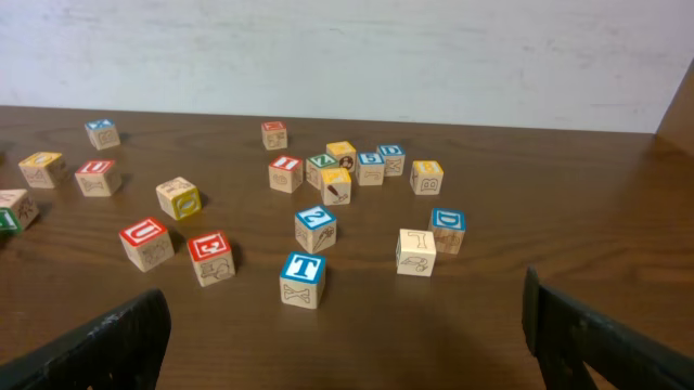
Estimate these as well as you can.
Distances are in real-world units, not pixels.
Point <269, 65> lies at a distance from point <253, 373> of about 46cm.
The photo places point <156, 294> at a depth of 9cm.
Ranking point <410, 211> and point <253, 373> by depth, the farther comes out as point <410, 211>.
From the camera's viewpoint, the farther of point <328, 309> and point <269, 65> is point <269, 65>.
